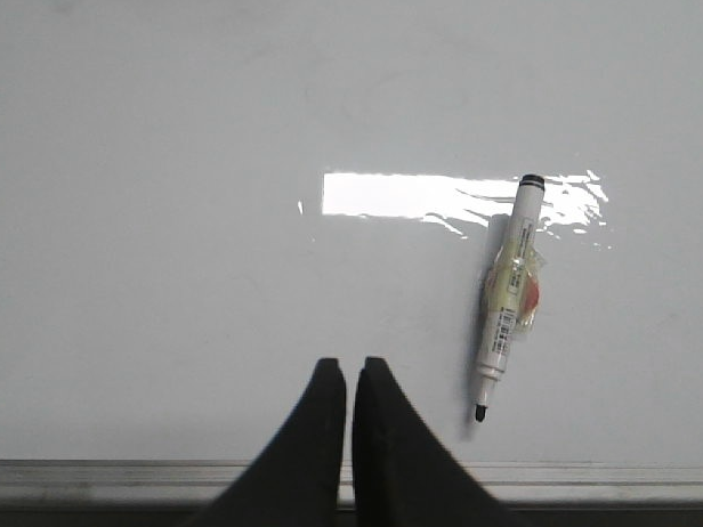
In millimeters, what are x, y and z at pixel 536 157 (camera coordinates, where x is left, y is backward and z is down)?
(-119, -359, -68)

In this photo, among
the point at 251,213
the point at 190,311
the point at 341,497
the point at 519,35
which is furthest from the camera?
the point at 519,35

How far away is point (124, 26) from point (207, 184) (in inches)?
4.80

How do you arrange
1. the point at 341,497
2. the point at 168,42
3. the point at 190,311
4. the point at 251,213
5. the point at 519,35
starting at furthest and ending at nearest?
the point at 519,35
the point at 168,42
the point at 251,213
the point at 190,311
the point at 341,497

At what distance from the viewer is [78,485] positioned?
0.851 ft

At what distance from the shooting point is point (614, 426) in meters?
0.31

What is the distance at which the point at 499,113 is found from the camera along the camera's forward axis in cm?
36.6

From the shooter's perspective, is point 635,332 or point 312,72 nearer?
point 635,332

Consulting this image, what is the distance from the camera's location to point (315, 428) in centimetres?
8.6

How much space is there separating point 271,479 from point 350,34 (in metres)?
0.35

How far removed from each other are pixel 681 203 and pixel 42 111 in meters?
0.40

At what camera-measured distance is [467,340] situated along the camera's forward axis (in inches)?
12.37

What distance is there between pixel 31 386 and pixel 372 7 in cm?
30.7

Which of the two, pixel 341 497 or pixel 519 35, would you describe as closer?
pixel 341 497

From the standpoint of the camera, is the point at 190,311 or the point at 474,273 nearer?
the point at 190,311

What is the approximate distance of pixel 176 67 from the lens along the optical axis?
1.143 feet

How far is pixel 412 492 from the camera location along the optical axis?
0.233ft

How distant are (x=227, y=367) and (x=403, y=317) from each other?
98 millimetres

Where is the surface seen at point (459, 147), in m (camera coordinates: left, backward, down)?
(-0.069, -0.355, -0.074)

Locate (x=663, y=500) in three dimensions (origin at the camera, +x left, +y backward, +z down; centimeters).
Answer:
(-15.9, -29.4, 12.0)

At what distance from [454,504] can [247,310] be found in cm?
24.7

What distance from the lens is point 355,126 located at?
351 mm

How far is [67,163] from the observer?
0.32m
